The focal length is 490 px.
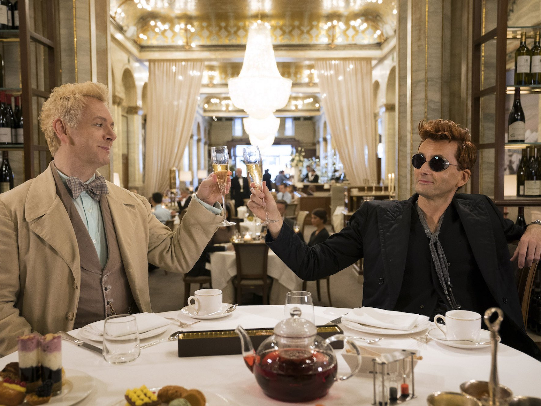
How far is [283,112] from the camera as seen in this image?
24.9 m

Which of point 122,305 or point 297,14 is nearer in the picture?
point 122,305

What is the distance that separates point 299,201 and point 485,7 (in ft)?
35.5

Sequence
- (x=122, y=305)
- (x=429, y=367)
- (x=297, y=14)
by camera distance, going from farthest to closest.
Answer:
1. (x=297, y=14)
2. (x=122, y=305)
3. (x=429, y=367)

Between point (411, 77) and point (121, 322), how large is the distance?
4199 millimetres

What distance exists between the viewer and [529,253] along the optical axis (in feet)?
6.61

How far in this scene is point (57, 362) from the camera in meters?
1.10

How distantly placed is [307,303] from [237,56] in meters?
11.0

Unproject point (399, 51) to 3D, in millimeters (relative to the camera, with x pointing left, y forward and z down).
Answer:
(-1383, 5242, -1618)

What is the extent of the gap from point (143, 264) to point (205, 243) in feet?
0.96

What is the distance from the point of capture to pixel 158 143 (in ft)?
38.0

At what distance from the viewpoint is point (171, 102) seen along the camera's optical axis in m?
11.6

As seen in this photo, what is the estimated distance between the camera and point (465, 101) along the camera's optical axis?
14.6 ft

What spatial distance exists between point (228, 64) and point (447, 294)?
14.1m

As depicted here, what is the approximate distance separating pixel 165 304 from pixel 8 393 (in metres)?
4.73

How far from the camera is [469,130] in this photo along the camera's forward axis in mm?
4283

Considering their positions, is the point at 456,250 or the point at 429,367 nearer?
the point at 429,367

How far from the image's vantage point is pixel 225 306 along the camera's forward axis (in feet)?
6.04

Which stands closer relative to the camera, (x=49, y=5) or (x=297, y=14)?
(x=49, y=5)

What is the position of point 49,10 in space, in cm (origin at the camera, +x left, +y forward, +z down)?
(185, 407, -161)

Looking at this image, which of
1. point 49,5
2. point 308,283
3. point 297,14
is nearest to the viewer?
point 49,5

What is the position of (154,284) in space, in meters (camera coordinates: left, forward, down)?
(1.63, 6.87, 1.14)

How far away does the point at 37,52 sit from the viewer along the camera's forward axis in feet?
13.6
